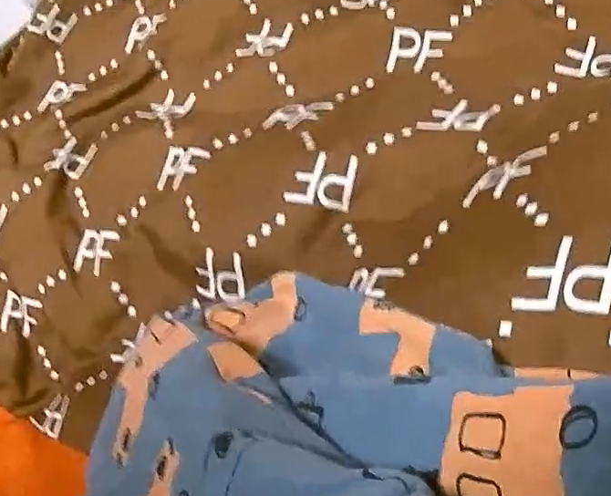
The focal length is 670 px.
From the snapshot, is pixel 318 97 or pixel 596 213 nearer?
pixel 596 213

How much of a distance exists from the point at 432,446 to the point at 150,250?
0.248 metres

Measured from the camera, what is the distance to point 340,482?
0.153m

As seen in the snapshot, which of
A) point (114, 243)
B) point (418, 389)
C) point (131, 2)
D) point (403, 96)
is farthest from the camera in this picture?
point (131, 2)

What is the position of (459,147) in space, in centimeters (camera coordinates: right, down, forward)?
(6.9, -4.7, 30.7)

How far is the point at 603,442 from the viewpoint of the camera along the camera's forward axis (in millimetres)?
140

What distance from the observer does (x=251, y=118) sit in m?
0.395

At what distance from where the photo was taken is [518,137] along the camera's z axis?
29.0 cm

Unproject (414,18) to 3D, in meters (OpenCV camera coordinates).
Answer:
(0.057, -0.133, 0.372)

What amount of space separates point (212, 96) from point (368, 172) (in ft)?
0.476

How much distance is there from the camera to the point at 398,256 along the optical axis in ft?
0.922

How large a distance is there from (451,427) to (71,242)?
0.306 metres

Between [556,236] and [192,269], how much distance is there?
0.205 metres

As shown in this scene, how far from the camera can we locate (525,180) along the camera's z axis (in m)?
0.246

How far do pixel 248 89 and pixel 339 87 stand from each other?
5.9 centimetres

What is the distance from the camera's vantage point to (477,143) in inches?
11.96

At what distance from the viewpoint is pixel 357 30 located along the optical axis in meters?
0.389

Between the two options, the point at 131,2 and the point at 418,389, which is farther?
the point at 131,2

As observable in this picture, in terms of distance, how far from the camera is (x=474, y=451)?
16.5 cm

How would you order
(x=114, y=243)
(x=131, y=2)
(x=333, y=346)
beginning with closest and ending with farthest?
(x=333, y=346) < (x=114, y=243) < (x=131, y=2)

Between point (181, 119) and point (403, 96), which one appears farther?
point (181, 119)

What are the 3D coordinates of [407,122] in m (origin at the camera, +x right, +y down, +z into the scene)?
(0.048, -0.063, 0.332)

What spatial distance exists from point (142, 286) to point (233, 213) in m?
0.080
